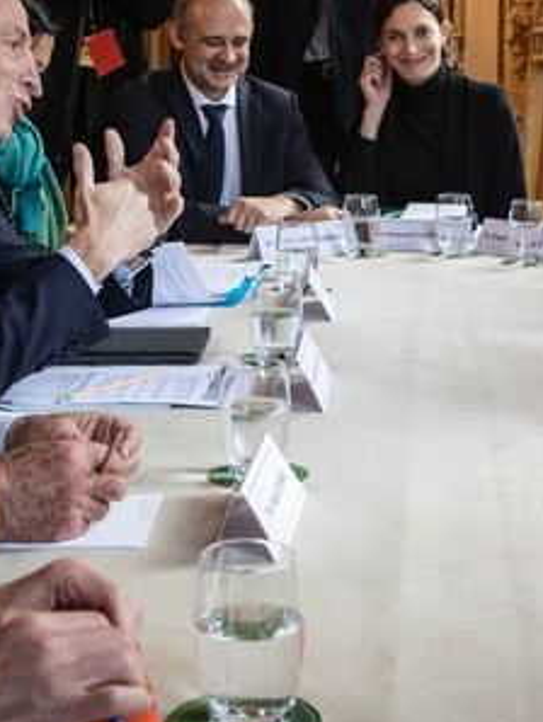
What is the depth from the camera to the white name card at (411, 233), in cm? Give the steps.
Opposite edges: (378, 236), (436, 238)
Actual size across the line of sight: about 13.7 cm
Size in pixels = sqrt((436 - 378)^2 + (238 - 236)^2) = 58 px
Focal length: about 1480 px
Depth = focal length * actual size / size in pixels = 1480 * 13.7 / 58 = 349.6 cm
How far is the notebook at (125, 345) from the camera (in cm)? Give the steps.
Opposite edges: (59, 359), (200, 359)
Actual size across the line of sight: about 21.3 cm
Size in pixels = 200 - 59 = 141 px
Depth = focal length * actual size / size in pixels = 1480 * 21.3 / 141 = 223.6 cm
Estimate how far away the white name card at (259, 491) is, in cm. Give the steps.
Opposite edges: (269, 434), (231, 538)
Actual size across the line of sight: about 10.6 cm
Size in pixels = sqrt((269 - 231)^2 + (538 - 434)^2) = 111 px
Depth = focal length * actual size / size in pixels = 1480 * 10.6 / 111 = 141.3 cm
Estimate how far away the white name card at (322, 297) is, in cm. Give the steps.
Opposite edges: (308, 272), (335, 319)
Actual size across the line of sight: about 9.5 cm
Size in pixels = sqrt((335 - 308)^2 + (319 - 272)^2) = 54 px
Depth = focal length * actual size / size in pixels = 1480 * 9.5 / 54 = 260.4 cm
